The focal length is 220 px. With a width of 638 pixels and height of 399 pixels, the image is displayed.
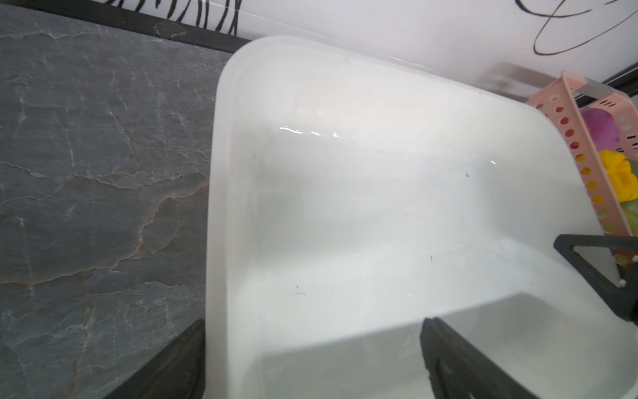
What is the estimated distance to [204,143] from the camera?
174 mm

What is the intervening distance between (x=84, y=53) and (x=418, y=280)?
0.307 metres

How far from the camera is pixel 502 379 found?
61mm

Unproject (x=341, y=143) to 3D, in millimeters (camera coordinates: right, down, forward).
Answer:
(23, -49, 202)

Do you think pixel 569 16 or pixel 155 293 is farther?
pixel 569 16

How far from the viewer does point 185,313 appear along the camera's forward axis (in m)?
0.142

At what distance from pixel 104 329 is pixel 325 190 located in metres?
0.161

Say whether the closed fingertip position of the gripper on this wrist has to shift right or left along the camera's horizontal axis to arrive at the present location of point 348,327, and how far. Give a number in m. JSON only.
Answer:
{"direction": "right", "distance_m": 0.024}

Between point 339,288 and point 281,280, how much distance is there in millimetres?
44

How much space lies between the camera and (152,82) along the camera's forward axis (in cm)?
17.2

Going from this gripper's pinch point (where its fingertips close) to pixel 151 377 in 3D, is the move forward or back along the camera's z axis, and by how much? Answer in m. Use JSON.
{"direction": "back", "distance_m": 0.031}

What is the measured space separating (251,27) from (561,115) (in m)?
0.365

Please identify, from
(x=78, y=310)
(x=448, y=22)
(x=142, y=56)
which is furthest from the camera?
(x=448, y=22)

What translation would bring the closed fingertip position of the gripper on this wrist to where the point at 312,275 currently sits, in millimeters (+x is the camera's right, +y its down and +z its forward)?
(-3, 1, 71)

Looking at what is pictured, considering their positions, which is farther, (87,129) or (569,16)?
(569,16)

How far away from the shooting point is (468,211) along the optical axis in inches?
9.60

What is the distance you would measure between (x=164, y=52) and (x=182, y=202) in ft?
0.395

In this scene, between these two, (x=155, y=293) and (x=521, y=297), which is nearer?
(x=155, y=293)

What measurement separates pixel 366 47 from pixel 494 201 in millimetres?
228

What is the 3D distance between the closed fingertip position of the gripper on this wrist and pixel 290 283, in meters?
0.066

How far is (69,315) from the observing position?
123 millimetres

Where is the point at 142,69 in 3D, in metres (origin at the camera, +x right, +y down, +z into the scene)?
(-0.135, -0.095, 0.172)

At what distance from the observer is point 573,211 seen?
231 millimetres

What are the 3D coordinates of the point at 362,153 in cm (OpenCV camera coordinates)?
(4.3, -4.2, 20.8)

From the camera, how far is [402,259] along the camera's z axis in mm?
197

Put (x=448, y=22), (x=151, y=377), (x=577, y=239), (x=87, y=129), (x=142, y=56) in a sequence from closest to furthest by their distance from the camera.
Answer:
(x=151, y=377), (x=87, y=129), (x=142, y=56), (x=577, y=239), (x=448, y=22)

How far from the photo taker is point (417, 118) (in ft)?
0.677
